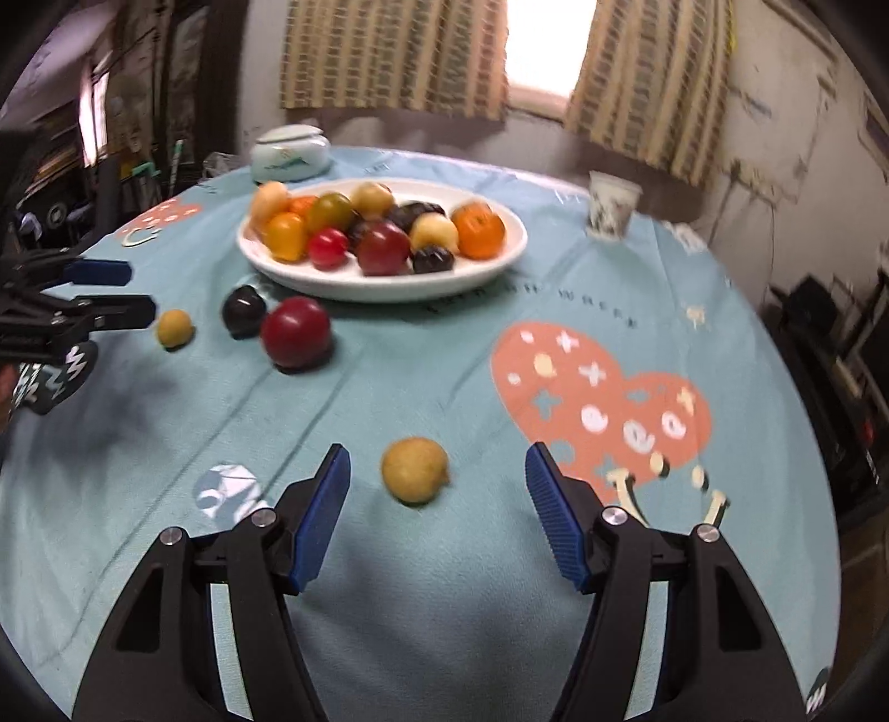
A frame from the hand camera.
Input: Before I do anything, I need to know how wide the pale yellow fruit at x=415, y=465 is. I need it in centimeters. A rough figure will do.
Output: About 3 centimeters.
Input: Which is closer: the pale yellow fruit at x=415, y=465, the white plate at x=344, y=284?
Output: The pale yellow fruit.
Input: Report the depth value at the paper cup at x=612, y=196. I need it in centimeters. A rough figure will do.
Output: About 34 centimeters.
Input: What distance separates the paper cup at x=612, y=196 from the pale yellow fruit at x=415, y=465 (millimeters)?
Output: About 393 millimeters.
